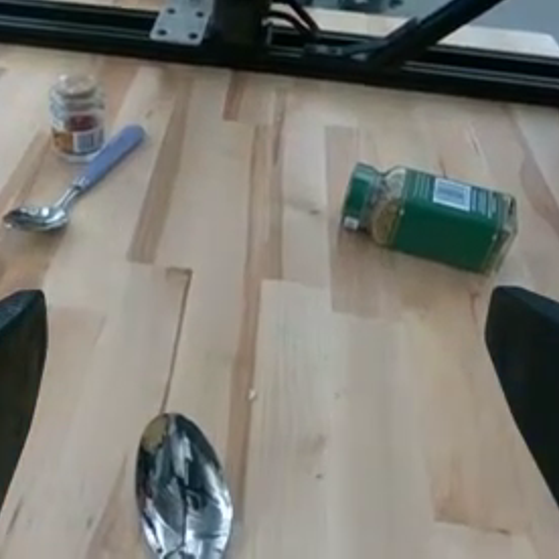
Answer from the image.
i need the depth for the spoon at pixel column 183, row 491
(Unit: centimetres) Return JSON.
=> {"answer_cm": 27.8}
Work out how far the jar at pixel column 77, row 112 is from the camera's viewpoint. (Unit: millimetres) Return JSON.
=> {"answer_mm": 480}
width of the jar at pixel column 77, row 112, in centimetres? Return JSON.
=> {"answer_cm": 3.8}
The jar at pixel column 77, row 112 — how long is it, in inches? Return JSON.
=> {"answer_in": 2.4}
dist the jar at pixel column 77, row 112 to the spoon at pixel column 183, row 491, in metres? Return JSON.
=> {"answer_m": 0.289}
